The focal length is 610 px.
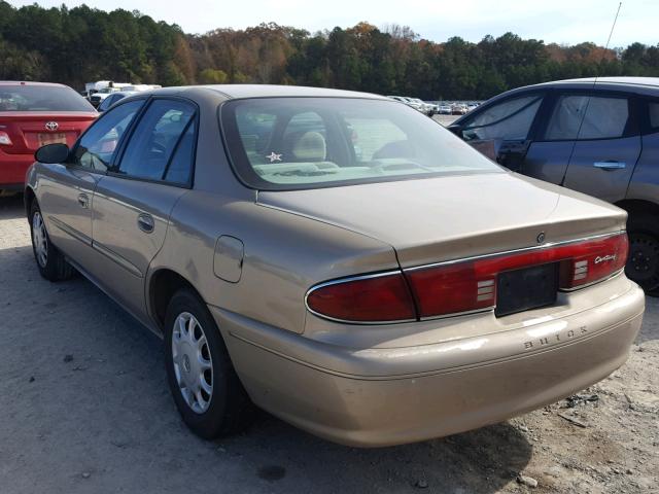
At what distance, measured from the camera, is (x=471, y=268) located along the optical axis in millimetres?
2088

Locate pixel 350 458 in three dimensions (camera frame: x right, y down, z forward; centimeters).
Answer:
(9, 92, 264)

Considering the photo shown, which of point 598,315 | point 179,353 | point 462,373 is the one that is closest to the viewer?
point 462,373

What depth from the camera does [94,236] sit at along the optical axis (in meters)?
3.72

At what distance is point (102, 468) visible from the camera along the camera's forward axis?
256 centimetres

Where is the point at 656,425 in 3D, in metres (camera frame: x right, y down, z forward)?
(1.56, 0.86, 2.91)

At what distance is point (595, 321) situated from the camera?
7.71 feet

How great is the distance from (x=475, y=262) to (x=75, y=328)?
2.99 m

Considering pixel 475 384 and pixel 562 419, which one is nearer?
pixel 475 384

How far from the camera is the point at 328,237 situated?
2.08 meters

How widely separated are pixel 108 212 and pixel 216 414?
4.83 ft

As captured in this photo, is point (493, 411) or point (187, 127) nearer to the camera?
point (493, 411)

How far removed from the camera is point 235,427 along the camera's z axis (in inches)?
105

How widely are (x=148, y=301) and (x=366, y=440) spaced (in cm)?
152

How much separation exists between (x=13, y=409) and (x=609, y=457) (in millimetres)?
2826

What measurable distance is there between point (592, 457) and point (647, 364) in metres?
1.20

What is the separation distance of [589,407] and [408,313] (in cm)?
163

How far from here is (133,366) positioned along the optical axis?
3.52 metres

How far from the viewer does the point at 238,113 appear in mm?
2914

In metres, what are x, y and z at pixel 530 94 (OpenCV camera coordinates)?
(1.80, -1.37, 5.45)

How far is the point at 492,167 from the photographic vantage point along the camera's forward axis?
123 inches

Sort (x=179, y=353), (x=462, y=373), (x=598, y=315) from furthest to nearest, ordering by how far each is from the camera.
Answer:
(x=179, y=353), (x=598, y=315), (x=462, y=373)
